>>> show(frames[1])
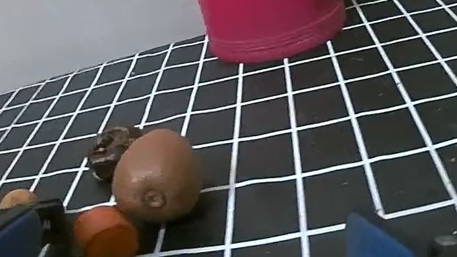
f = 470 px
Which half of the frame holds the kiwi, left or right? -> left
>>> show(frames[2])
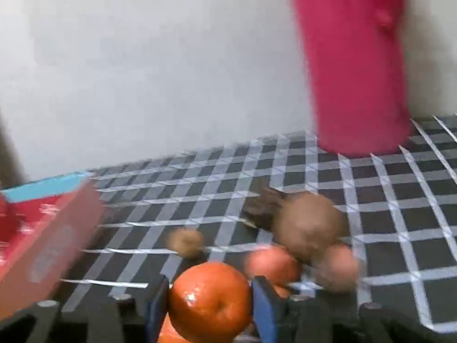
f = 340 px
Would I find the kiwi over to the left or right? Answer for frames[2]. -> right
